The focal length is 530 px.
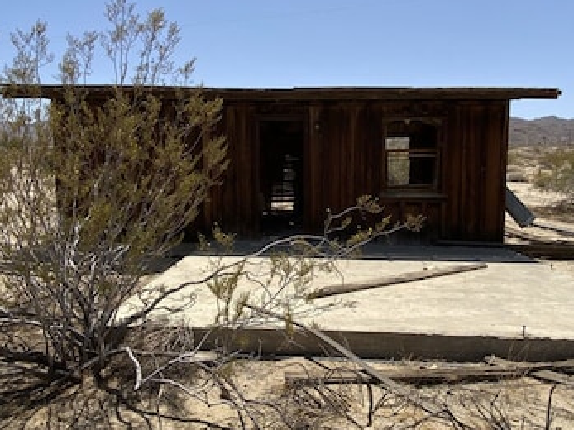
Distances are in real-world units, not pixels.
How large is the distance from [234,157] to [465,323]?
200 inches

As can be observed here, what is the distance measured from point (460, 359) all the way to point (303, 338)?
4.33 ft

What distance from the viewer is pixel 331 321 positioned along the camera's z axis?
4.79 m

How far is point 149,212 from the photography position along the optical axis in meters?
4.01

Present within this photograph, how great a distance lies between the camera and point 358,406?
3.72 m

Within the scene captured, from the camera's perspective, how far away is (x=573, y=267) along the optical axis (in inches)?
311

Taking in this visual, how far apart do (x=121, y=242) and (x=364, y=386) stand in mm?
2205

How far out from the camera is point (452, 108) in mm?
8659

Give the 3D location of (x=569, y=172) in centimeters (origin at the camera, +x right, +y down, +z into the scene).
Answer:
(748, -112, 1403)

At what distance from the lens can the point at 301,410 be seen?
3556mm

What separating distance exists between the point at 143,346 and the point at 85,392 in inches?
19.8

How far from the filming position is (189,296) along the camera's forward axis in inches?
207

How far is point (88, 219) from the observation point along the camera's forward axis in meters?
3.54

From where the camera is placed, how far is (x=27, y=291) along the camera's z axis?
12.3 ft

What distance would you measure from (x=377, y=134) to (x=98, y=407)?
6.32m

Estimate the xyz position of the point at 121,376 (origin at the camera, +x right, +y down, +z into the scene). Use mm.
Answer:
(-1252, 1217, 4057)

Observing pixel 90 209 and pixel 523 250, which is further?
pixel 523 250

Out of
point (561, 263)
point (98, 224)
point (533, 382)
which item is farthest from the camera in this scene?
point (561, 263)

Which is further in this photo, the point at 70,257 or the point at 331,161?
the point at 331,161

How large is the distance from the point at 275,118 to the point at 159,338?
5.27 m

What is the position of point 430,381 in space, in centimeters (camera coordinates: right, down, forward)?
(108, 125, 404)

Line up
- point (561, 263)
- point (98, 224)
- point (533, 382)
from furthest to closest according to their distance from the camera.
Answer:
point (561, 263) > point (533, 382) > point (98, 224)

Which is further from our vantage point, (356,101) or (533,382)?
(356,101)
